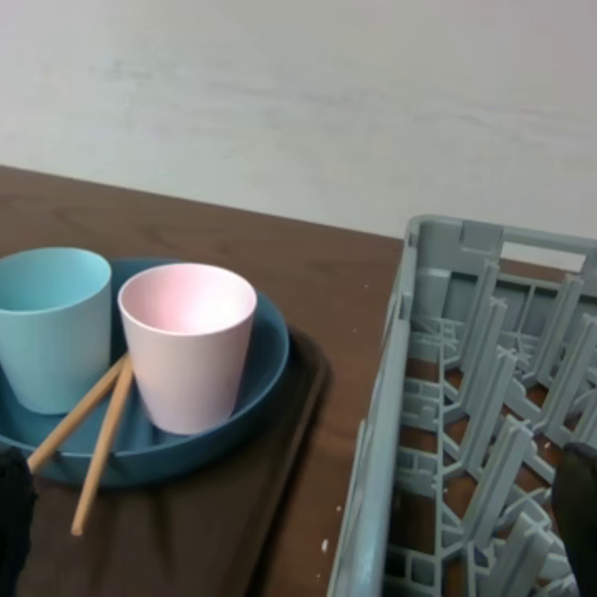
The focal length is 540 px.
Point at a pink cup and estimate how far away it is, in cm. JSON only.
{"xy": [188, 300], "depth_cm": 32.7}
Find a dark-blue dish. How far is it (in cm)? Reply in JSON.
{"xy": [155, 455], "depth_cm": 26.6}
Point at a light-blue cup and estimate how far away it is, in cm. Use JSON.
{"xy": [40, 291], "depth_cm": 33.2}
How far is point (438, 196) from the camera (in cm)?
56.9
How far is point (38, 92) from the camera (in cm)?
65.7
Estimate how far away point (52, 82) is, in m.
0.645
